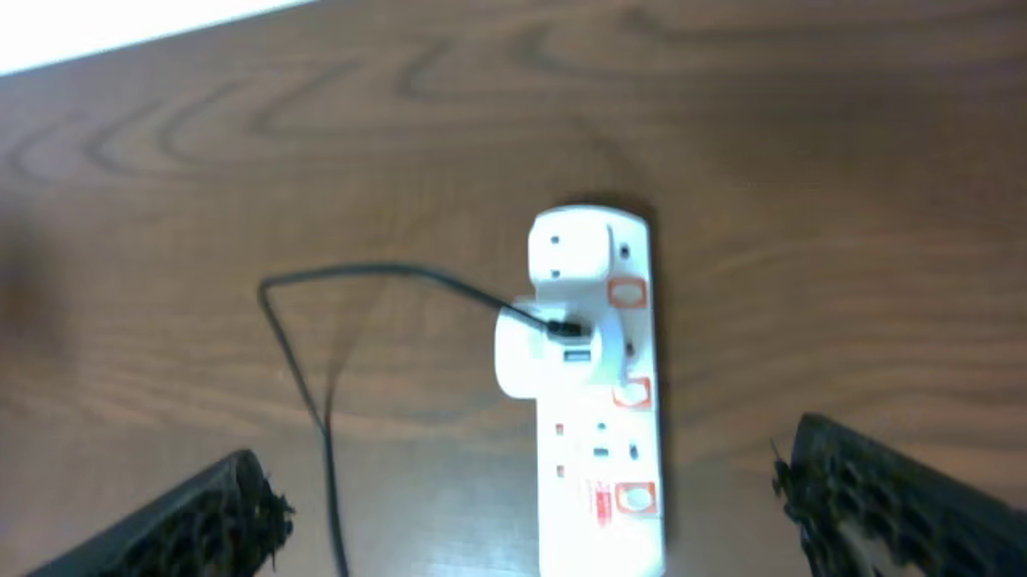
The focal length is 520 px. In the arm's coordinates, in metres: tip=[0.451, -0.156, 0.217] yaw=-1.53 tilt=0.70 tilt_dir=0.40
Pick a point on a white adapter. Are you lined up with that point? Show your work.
White adapter: at (586, 375)
Where the gripper would land if it went straight down: (612, 426)
Error right in the image: about -0.009 m
Error up in the image: about 0.026 m
Image right, in the arm's axes = (cos(yaw), sin(yaw)) = (cos(-1.53), sin(-1.53)) = (0.041, -0.999)
Image up, in the arm's axes = (-sin(yaw), cos(yaw)) = (0.999, 0.041)
Move = error right * image right + error up * image up = -0.009 * (0.041, -0.999) + 0.026 * (0.999, 0.041) = (0.026, 0.010) m
Goal = tip + move = (0.451, -0.156) + (0.026, 0.010) = (0.477, -0.146) m
Length of the move = sqrt(0.026^2 + 0.010^2) = 0.028 m
Lined up (within 0.02 m)? 0.028 >= 0.02, so no
